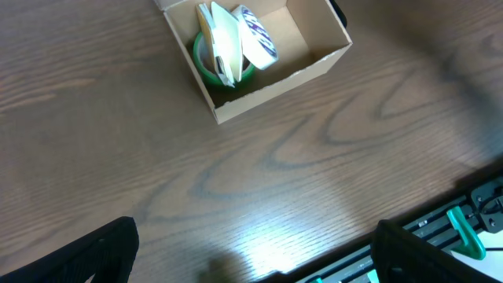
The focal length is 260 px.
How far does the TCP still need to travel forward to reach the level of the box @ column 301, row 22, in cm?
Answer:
37.1 centimeters
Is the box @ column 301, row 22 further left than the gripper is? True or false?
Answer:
false
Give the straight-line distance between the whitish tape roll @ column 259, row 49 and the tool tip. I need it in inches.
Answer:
11.0 inches
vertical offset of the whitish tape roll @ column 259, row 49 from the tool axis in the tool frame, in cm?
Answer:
up by 3.4 centimeters
